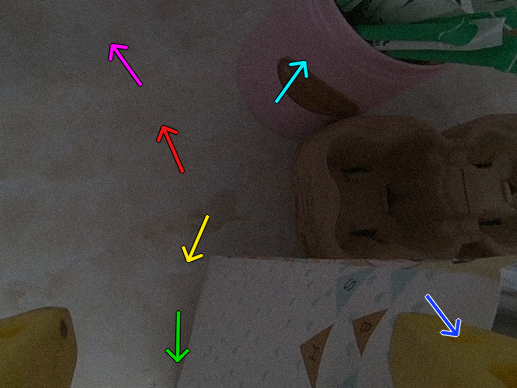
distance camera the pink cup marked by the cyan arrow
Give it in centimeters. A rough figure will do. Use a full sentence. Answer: The pink cup marked by the cyan arrow appears at a camera distance of 28 cm.
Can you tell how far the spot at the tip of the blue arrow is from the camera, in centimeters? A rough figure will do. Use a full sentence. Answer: As far as I can tell, the spot at the tip of the blue arrow is 8 cm from the camera.
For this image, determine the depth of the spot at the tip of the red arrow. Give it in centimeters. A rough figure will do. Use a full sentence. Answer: The z-distance from the camera to the spot at the tip of the red arrow is 35 cm.
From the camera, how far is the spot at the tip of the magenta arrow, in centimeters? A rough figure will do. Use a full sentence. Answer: Relative to the camera, the spot at the tip of the magenta arrow sits at a depth of 35 cm.
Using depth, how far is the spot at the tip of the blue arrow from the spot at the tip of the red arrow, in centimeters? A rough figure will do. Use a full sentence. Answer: The distance from the spot at the tip of the blue arrow to the spot at the tip of the red arrow is 30 cm.
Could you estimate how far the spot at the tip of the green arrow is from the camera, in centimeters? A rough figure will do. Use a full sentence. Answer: The range from the camera to the spot at the tip of the green arrow is 33 cm.
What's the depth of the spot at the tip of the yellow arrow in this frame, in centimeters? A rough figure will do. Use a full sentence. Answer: As far as I can tell, the spot at the tip of the yellow arrow is 34 cm from the camera.
